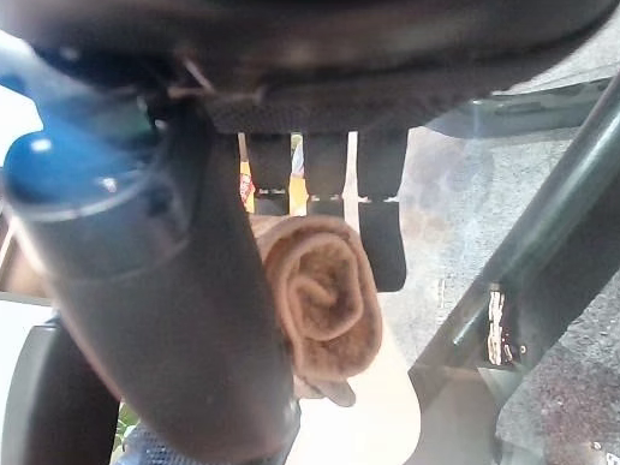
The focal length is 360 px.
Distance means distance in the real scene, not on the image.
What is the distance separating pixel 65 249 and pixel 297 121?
44mm

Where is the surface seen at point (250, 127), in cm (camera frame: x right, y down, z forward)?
(-1.2, -2.1, 7.0)

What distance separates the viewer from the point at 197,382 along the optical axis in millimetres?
67

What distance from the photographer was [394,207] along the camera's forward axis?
0.477ft

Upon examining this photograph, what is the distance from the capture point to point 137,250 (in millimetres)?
51

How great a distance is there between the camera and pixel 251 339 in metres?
0.069

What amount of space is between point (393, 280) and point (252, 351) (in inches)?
3.17

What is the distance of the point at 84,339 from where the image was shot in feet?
0.190

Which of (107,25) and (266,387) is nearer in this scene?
(107,25)

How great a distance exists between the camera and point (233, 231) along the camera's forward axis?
6.1 cm

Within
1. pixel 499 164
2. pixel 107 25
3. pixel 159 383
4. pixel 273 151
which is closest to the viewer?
pixel 107 25

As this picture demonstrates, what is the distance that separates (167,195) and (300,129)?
0.108ft

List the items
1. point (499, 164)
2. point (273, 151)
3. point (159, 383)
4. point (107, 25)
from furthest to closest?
point (499, 164), point (273, 151), point (159, 383), point (107, 25)

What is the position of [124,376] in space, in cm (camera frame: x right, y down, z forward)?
(-3.3, 2.6, 6.2)

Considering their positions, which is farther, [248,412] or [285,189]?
[285,189]

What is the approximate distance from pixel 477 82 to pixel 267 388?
2.69 inches

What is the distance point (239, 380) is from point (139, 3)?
64 mm

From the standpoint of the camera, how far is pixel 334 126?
73 mm

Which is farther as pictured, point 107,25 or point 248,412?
point 248,412

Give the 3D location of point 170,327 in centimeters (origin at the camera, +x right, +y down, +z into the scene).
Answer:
(-2.4, 1.6, 5.9)

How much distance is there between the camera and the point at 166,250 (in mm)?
53

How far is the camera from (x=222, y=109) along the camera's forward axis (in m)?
0.058

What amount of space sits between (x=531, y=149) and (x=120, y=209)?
2.517 ft
